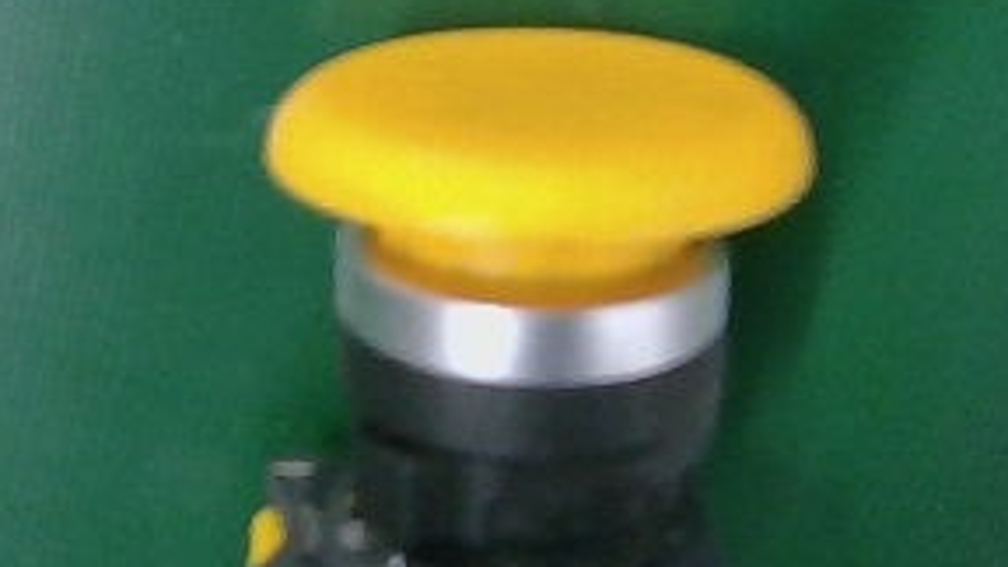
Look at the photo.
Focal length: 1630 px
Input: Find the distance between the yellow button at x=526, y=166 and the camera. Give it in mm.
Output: Around 117 mm.
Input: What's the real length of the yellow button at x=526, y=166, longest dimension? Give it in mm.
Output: Around 42 mm.
